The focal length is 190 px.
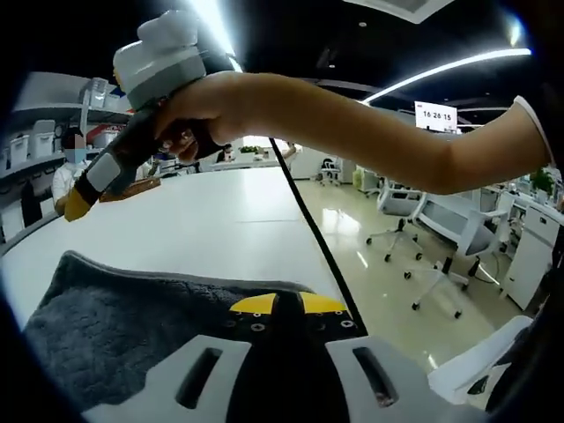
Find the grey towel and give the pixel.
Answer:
(132, 322)

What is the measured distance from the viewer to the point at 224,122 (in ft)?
0.386

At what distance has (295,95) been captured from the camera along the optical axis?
0.108 meters

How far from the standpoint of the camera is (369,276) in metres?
1.156

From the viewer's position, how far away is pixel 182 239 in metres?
0.252

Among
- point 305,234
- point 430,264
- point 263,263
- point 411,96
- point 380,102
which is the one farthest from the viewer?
point 380,102

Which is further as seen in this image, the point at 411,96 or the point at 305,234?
the point at 411,96

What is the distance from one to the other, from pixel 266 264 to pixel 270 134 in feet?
0.428

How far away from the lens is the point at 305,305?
0.091 metres

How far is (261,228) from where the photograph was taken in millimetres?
288

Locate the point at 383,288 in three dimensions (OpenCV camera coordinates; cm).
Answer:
(64.0, 50.6, 101.0)

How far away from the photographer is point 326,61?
2775mm

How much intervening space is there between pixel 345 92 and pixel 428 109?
11.478 ft

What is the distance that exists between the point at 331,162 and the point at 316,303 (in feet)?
15.775

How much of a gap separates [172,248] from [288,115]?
0.225 m

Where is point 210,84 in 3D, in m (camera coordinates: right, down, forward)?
(-0.050, -0.085, 0.096)

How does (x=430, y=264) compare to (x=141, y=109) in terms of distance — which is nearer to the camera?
(x=141, y=109)

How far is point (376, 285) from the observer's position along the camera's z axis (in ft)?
3.463
